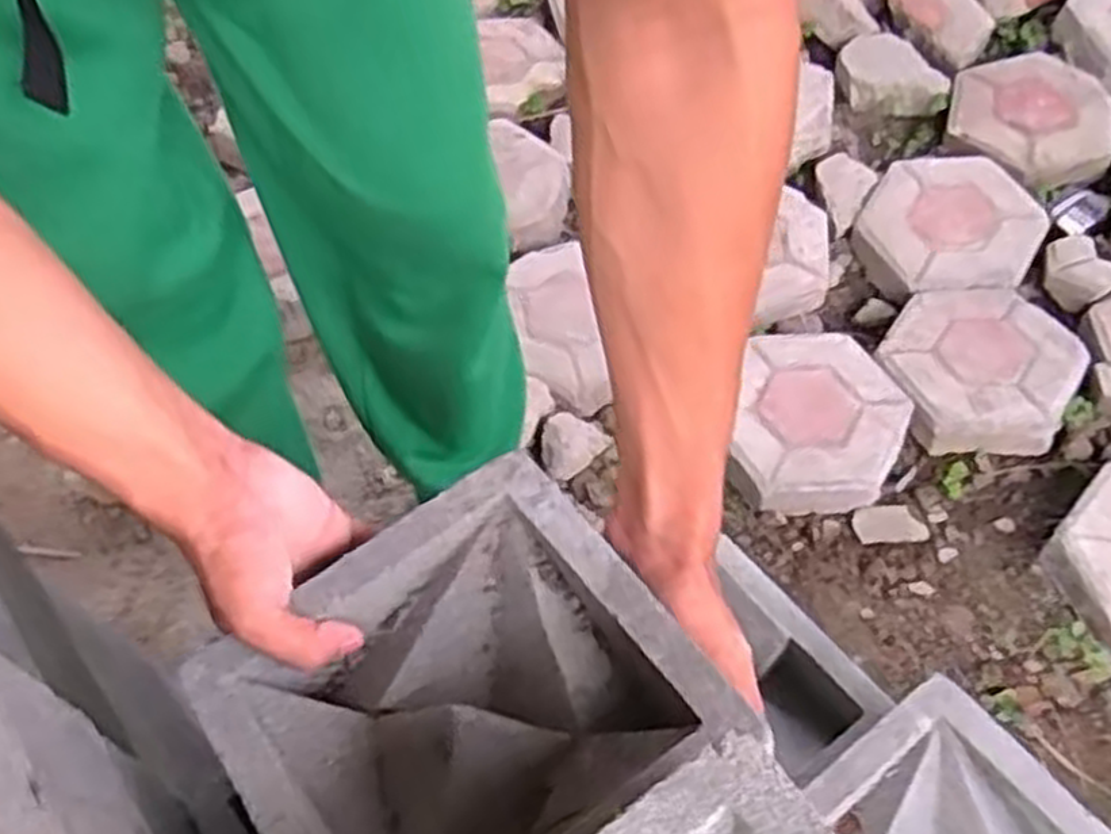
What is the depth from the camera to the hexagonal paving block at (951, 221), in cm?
124.4
